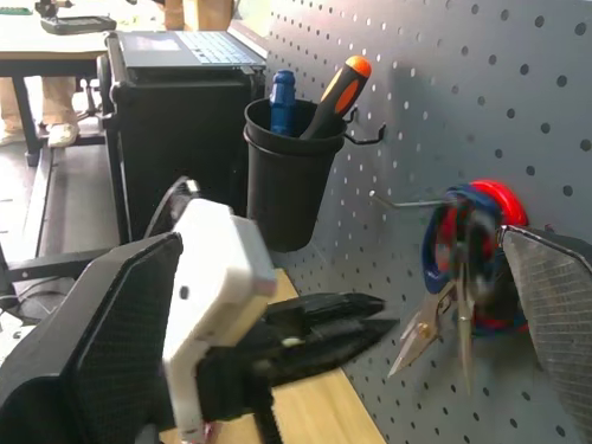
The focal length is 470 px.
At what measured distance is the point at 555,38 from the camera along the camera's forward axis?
0.767 feet

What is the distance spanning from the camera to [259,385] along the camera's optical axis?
8.68 inches

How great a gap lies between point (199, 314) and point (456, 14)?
248 millimetres

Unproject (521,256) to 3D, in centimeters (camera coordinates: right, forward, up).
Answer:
(4.9, 10.2, -0.7)

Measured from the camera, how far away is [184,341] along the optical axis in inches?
7.32

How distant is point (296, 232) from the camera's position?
45.0cm

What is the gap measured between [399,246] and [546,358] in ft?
1.050

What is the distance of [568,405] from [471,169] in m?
0.244

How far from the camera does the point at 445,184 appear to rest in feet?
1.102

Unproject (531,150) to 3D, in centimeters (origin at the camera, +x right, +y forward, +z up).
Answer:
(13.3, 26.2, 4.0)

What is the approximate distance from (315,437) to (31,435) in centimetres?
45.2

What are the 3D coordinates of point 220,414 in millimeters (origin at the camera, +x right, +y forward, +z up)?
(-35, 219, -90)

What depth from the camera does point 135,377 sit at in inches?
3.15

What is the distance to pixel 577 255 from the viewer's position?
0.269 ft

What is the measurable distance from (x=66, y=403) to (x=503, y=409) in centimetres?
32.1

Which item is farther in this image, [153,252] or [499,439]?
[499,439]

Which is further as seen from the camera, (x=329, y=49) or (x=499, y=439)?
(x=329, y=49)

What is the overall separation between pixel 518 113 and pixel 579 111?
1.50 inches

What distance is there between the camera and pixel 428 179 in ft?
1.164

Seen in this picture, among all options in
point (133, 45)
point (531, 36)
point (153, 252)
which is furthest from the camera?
point (133, 45)

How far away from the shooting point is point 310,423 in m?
0.484

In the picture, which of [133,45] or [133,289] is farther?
[133,45]

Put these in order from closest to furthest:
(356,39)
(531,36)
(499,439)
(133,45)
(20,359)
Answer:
(20,359)
(531,36)
(499,439)
(356,39)
(133,45)
